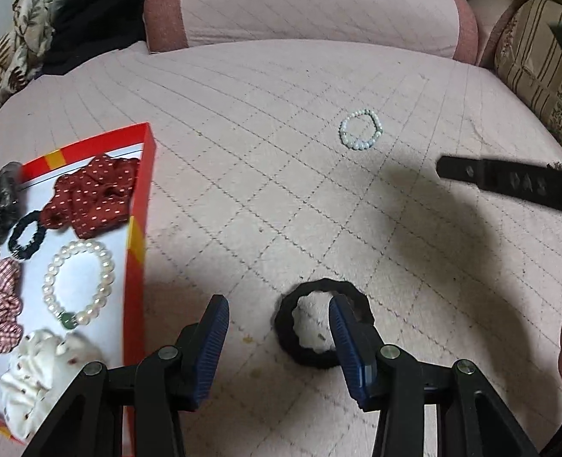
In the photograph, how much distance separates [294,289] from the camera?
0.162m

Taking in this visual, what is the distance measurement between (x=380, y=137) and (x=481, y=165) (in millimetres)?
139

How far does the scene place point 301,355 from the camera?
13.8 cm

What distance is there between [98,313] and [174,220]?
90 mm

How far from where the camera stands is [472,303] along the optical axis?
0.505 ft

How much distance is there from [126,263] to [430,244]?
0.692 ft

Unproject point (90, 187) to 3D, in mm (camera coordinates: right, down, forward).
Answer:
(-151, -33, 168)

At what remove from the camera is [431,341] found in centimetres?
14.0

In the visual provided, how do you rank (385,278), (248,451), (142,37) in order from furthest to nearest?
1. (142,37)
2. (385,278)
3. (248,451)

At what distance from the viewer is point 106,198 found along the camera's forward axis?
0.529ft

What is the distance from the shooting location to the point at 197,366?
7.1 centimetres

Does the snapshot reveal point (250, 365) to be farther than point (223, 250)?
No

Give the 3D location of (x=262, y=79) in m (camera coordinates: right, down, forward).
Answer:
(-0.024, -0.192, 0.303)

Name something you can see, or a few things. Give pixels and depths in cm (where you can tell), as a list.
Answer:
- red box (142, 220): 17.4 cm
- black wavy hair tie (301, 351)
- pearl bracelet (79, 284)
- striped cushion (539, 74)
- pale bead bracelet (360, 130)
- pink bolster pillow (307, 4)

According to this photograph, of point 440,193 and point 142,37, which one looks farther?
point 142,37

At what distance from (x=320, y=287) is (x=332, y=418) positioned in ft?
0.270

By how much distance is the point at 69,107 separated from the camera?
29.8 cm

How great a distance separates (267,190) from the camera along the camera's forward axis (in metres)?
0.206
